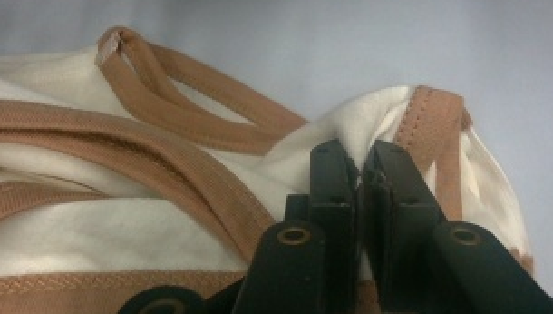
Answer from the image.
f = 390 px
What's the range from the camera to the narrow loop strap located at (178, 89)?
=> 6.4 in
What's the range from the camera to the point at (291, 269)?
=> 2.5 in
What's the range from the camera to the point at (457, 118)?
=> 4.8 in
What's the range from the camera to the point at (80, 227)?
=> 5.2 in
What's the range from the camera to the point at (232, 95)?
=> 6.3 in
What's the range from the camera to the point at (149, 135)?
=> 5.4 in
